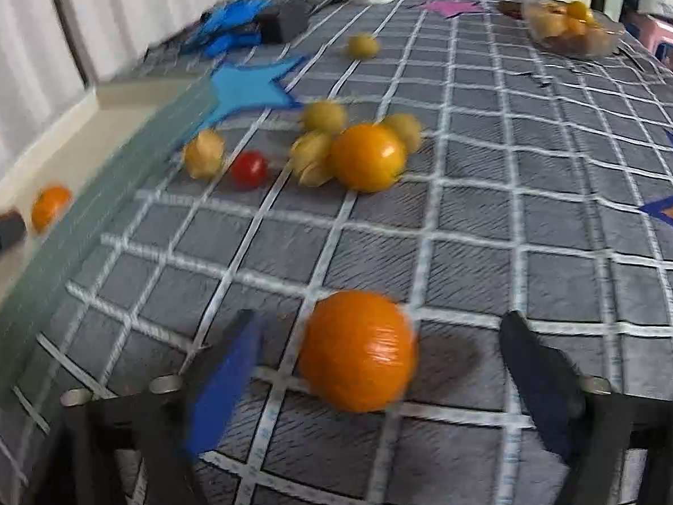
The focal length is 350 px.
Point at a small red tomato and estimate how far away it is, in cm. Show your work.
Position in the image: (249, 171)
Opposite edges: (241, 186), (258, 152)
Size in pixels = √((258 − 241)² + (186 − 152)²) = 38 px
Actual size ≈ 2.1 cm
Depth = focal length × actual size ÷ size in pixels = 350 × 2.1 ÷ 38 = 19.3 cm
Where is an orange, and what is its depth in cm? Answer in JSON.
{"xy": [359, 352], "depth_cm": 9.6}
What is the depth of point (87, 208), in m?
0.155
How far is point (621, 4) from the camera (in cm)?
105.0
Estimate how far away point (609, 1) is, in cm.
103.6
